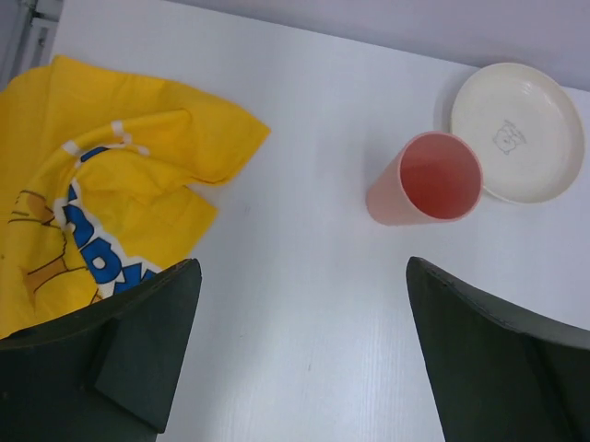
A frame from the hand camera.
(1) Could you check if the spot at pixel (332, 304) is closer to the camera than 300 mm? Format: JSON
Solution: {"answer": false}
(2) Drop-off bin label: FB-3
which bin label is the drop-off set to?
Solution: Bin FB-3
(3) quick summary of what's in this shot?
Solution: A wrist camera view of a white table with a yellow printed cloth, a pink cup and a cream plate, with dark gripper fingers at the bottom.
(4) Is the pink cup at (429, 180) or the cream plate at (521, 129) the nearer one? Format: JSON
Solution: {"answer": "pink cup"}
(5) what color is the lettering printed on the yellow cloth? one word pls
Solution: Blue
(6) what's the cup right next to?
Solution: The cup is next to the cream plate.
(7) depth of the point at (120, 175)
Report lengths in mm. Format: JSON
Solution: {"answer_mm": 382}
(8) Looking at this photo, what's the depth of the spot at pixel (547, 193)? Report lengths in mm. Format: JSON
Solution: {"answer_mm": 493}
